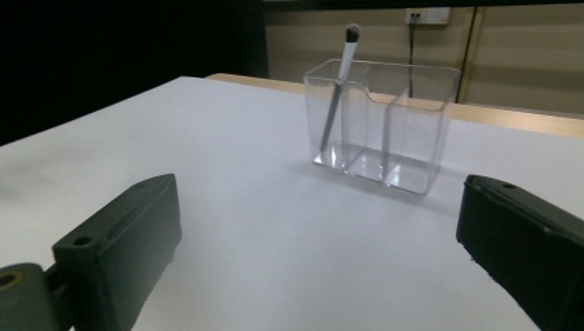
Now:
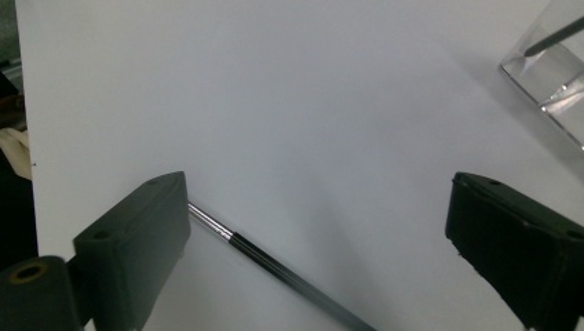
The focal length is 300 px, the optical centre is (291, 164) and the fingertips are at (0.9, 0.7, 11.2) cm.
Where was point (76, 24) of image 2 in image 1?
out of view
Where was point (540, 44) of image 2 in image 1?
[323, 142]
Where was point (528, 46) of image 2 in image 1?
[318, 145]
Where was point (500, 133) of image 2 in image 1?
[330, 193]
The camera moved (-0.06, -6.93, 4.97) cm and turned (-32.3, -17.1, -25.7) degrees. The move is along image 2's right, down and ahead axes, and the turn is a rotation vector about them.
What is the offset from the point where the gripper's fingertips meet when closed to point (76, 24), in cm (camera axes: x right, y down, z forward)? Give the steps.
Same point in image 1: out of view, so can't triangulate
Depth by eye ≈ 25.2 cm
Right of the camera ≈ -18.3 cm
Down from the camera ≈ -11.9 cm
From the fingertips = (right, down, depth) − fingertips = (-18.3, -11.9, 25.2) − (0.9, 0.7, 11.2) = (-19.2, -12.6, 14.0) cm
Is that point where the fingertips would close? no
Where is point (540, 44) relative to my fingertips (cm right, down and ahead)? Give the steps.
Same point in image 1: (323, 142)
Lens distortion: small
Corrected for the turn = (323, 142) rotated by (32.3, 17.1, 25.7) degrees = (493, -16)
Shift in y = -16 − 44 = -60 px
Pixels from centre = -16 − 164 = -180 px
Depth = (focal length × move down − pixels from centre × move ahead) / shift = (300 × (-6.93) − (-180) × 4.97) / (-60) = (-2079 − (-894.6)) / (-60) = -1184.4 / (-60) = 19.7 cm
Right of the camera ≈ 16.5 cm
Down from the camera ≈ -7.9 cm
From the fingertips = (right, down, depth) − fingertips = (16.5, -7.9, 19.7) − (0.9, 0.7, 11.2) = (15.6, -8.6, 8.5) cm
Is that point where the fingertips would close? no
